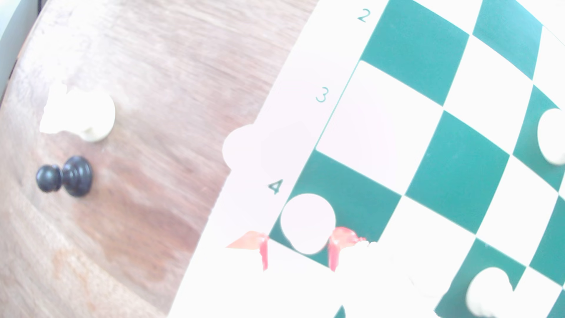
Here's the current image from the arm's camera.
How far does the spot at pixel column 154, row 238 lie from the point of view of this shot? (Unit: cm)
I'd say 13.7 cm.
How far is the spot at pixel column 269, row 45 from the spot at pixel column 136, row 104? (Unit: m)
That's roughly 0.060 m.
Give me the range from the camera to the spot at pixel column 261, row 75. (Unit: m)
Roughly 0.133 m.
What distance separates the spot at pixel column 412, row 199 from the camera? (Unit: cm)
Looks like 13.1 cm.
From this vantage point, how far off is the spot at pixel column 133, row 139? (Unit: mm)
Approximately 137 mm.
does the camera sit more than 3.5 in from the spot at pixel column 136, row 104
Yes.
